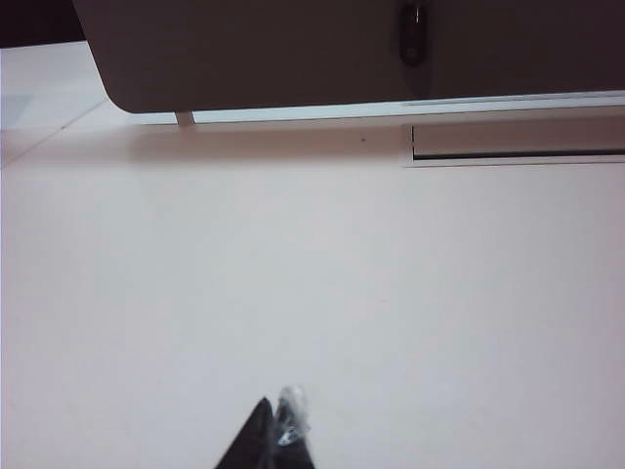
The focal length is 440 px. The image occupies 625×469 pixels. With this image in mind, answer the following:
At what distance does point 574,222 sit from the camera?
35.8 cm

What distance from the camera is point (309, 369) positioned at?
264 mm

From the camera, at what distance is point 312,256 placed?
1.165ft

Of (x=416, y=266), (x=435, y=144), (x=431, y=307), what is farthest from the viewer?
(x=435, y=144)

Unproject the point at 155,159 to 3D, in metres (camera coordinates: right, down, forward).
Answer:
(-0.199, -0.090, 0.545)

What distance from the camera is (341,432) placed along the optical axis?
0.230 m

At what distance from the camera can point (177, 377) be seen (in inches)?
10.58

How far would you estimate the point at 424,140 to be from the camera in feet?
1.688

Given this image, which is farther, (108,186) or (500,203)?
(108,186)

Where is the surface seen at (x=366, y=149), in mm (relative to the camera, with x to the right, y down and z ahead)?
(56, -96, 510)

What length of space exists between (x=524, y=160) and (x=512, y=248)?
15.4cm

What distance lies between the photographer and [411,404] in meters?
0.239

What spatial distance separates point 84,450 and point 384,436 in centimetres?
15.7

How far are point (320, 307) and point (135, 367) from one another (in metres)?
0.124

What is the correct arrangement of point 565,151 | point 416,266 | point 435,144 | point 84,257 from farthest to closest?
point 435,144 → point 565,151 → point 84,257 → point 416,266

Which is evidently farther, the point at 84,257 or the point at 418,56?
the point at 418,56

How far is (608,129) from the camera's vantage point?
491 mm

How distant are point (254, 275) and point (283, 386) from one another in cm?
10.7

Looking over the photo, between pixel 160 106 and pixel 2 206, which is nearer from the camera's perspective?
pixel 2 206

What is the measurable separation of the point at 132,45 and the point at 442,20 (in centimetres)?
38.6

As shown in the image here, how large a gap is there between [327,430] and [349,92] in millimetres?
440

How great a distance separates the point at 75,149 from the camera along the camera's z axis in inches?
23.59

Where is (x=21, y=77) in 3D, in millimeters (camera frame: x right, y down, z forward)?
(-667, -350, 1001)
